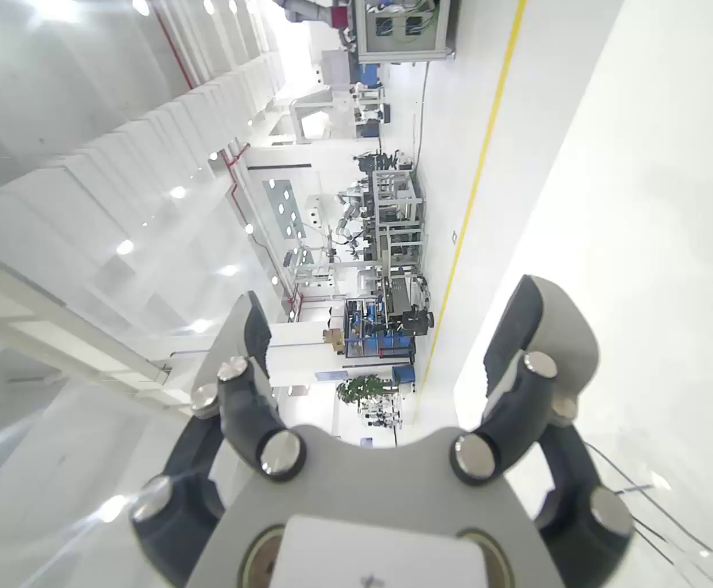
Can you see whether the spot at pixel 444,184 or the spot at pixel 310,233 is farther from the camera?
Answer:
The spot at pixel 310,233
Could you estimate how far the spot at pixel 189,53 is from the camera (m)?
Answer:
~4.59 m
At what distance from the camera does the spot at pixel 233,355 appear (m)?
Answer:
~0.10 m
